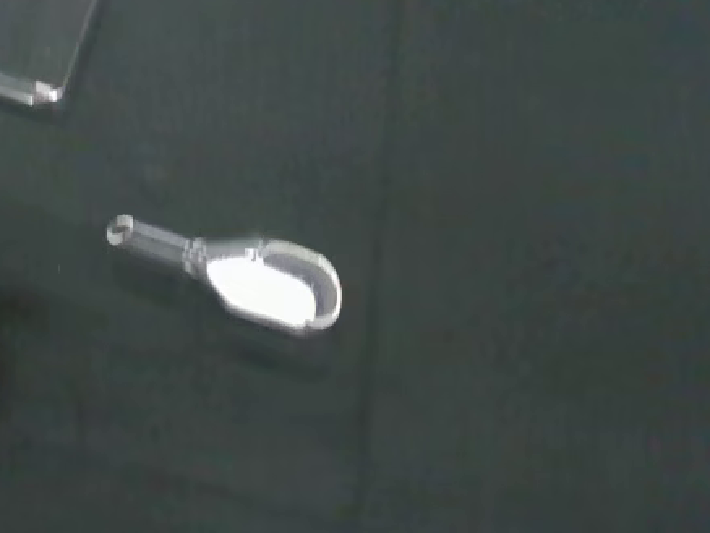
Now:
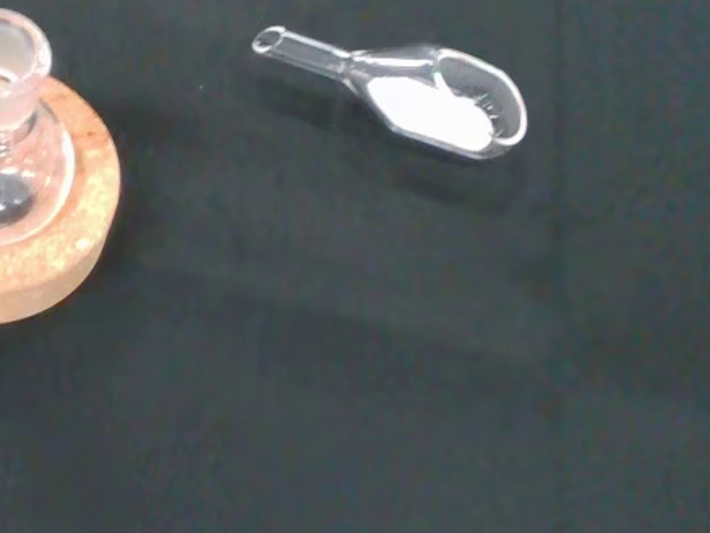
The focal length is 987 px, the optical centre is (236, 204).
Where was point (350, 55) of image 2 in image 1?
[191, 244]
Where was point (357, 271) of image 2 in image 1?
[184, 437]
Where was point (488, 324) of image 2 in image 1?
[296, 484]
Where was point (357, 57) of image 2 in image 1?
[197, 245]
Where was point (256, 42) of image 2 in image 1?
[110, 231]
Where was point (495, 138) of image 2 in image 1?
[315, 316]
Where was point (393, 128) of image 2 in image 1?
[228, 308]
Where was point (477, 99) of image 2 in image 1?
[300, 280]
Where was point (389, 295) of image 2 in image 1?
[211, 459]
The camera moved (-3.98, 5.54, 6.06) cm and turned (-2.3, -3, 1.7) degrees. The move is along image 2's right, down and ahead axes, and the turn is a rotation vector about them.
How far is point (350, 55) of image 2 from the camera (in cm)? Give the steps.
Same point in image 1: (191, 244)
Lens distortion: small
With the camera's turn undone = (191, 244) rotated by (2.3, 3, -1.7) degrees = (243, 205)
Parallax in y = 205 - 55 = 150 px
Pixels from centre = 205 - 204 = 1 px
Depth = (focal length * move down - pixels from centre * move ahead) / parallax = (987 * 5.54 - 1 * 6.06) / 150 = (5467.98 - 6.06) / 150 = 5461.92 / 150 = 36.4 cm
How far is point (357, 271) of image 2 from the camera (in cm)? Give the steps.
Same point in image 1: (184, 437)
Lens distortion: small
With the camera's turn undone = (184, 437) rotated by (2.3, 3, -1.7) degrees = (242, 396)
Parallax in y = 396 - 271 = 125 px
Pixels from centre = 396 - 204 = 192 px
Depth = (focal length * move down - pixels from centre * move ahead) / parallax = (987 * 5.54 - 192 * 6.06) / 125 = (5467.98 - 1163.52) / 125 = 4304.46 / 125 = 34.4 cm
